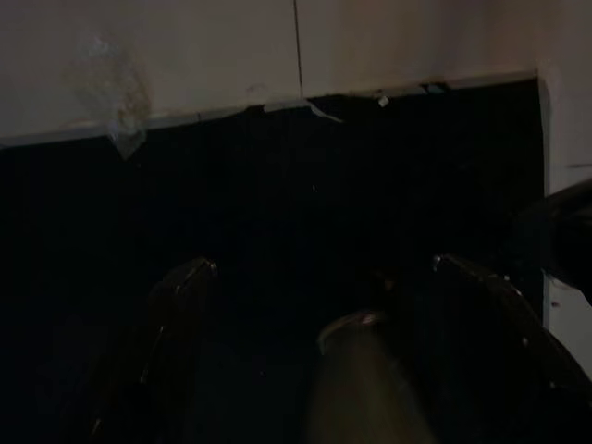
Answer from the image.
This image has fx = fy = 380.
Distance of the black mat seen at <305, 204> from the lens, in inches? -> Approx. 23 inches
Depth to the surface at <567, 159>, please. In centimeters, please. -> Approx. 60 centimeters
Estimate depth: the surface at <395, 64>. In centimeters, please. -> Approx. 61 centimeters
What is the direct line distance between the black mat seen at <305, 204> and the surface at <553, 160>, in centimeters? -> Approx. 40 centimeters
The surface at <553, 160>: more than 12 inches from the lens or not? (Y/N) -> Y
